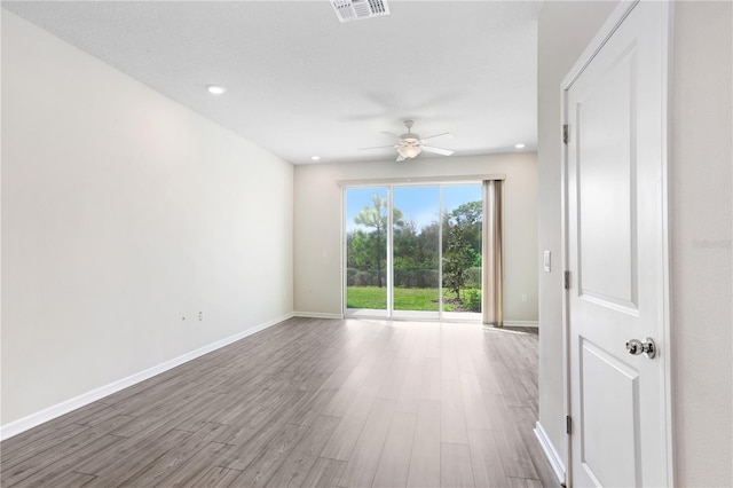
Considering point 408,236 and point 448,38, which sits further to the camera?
point 408,236

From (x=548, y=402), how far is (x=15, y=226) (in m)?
3.71

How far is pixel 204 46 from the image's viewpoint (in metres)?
2.63

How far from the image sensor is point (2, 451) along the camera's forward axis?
6.82 ft

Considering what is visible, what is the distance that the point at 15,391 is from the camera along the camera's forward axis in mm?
2275

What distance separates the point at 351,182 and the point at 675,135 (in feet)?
17.6

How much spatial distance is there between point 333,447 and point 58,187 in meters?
2.78

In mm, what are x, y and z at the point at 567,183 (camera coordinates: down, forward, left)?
(-312, 1733, -1044)

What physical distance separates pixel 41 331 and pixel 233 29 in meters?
2.60

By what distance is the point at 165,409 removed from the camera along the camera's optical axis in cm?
265

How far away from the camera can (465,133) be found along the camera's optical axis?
4664 millimetres

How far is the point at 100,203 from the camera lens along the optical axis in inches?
112

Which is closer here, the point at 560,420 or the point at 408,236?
the point at 560,420

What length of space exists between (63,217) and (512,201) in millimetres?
5691

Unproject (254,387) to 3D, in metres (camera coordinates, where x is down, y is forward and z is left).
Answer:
(1.32, 3.06, 1.03)

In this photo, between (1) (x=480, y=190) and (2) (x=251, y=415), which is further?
(1) (x=480, y=190)

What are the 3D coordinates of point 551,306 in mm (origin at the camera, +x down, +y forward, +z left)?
(374, 2000, -1108)

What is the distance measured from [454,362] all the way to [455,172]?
331 centimetres

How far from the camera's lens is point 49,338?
2.48 metres

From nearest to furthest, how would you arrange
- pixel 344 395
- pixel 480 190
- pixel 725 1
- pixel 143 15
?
pixel 725 1, pixel 143 15, pixel 344 395, pixel 480 190

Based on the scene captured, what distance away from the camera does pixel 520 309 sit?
5590mm

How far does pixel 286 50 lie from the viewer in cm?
269

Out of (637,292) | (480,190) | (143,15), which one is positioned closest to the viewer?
(637,292)
